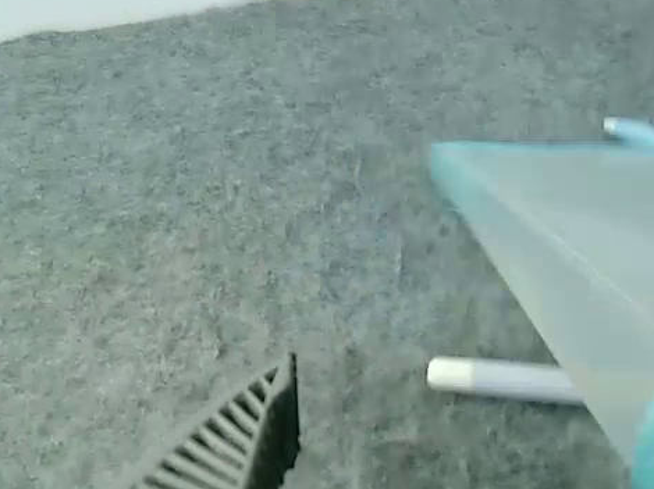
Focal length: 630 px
How far from the camera would you say the white pen seen at (x=498, y=379) is? Give it in centimetres. Leave out the unit.
21.3
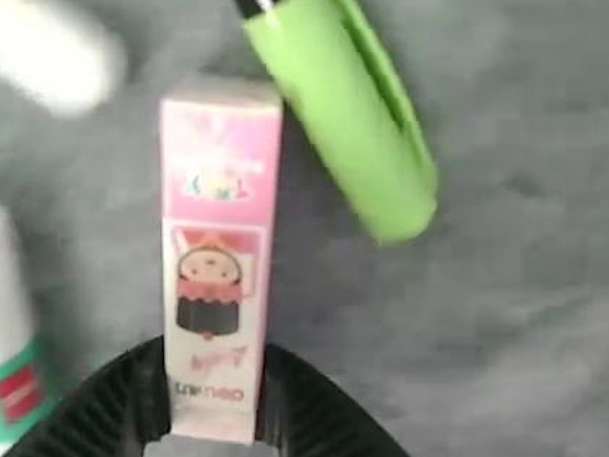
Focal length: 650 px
How far from the camera would you say the surface at (x=304, y=382) is? Give it in centimetres. Leave out the unit.
11.5
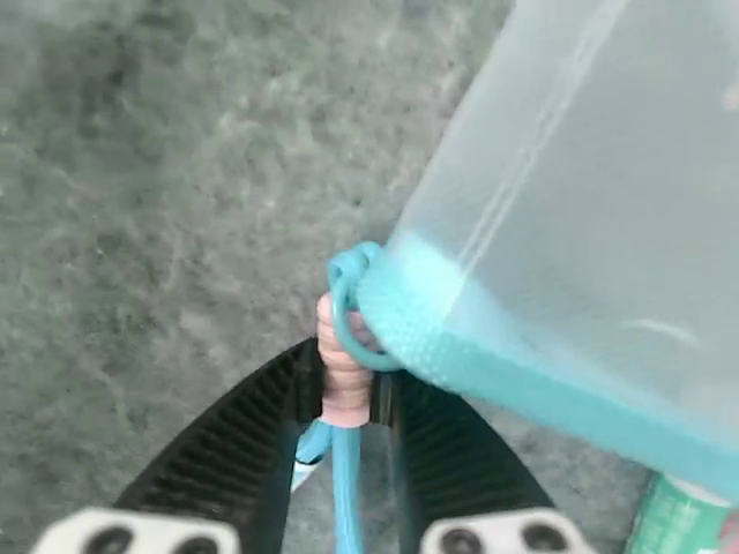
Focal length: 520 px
How far from the camera would you say the pink bead seen at (x=343, y=384) is? Give it in centimetres. Leave out the unit.
12.3
